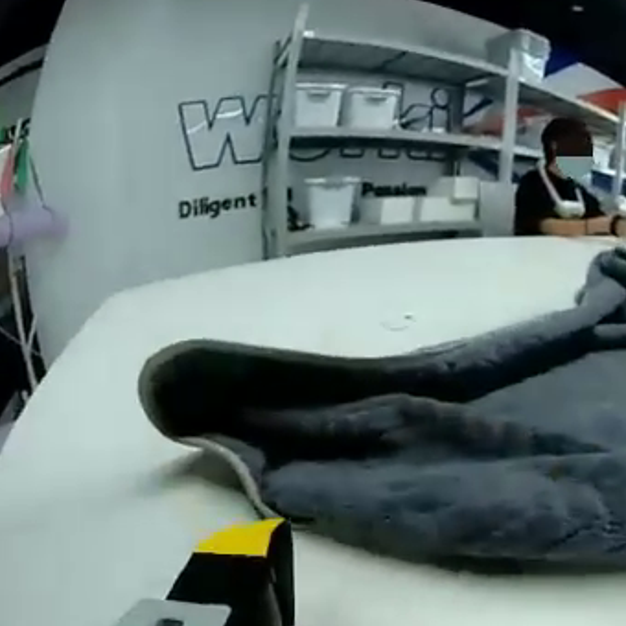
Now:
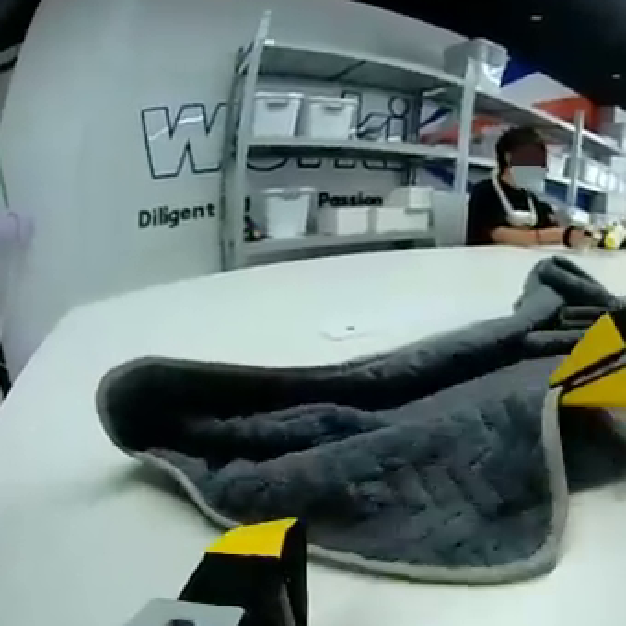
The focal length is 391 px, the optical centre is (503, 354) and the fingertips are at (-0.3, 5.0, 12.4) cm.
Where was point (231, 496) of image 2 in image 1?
[292, 488]
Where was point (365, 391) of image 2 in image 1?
[438, 383]
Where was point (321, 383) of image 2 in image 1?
[390, 374]
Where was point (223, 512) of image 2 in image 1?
[277, 506]
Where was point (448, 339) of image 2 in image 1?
[521, 332]
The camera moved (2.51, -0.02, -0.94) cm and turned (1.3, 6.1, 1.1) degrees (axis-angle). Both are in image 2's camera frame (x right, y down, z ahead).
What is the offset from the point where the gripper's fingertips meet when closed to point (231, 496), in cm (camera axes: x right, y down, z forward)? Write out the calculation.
Match in image 1: (292, 488)
Lens distortion: too large to triangulate
Estimated depth ≈ 14.8 cm
Right of the camera ≈ -13.4 cm
Down from the camera ≈ 6.9 cm
From the fingertips = (right, down, depth) - fingertips = (-13.4, 6.9, 14.8) - (-0.3, 5.0, 12.4) = (-13.1, 1.9, 2.4) cm
If I closed now, would that point be between the fingertips? no
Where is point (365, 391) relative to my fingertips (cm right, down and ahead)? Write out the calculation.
Match in image 1: (438, 383)
Lens distortion: too large to triangulate
Estimated depth ≈ 24.8 cm
Right of the camera ≈ -9.2 cm
Down from the camera ≈ 2.4 cm
From the fingertips = (right, down, depth) - fingertips = (-9.2, 2.4, 24.8) - (-0.3, 5.0, 12.4) = (-8.9, -2.6, 12.4) cm
If I closed now, would that point be between the fingertips? no
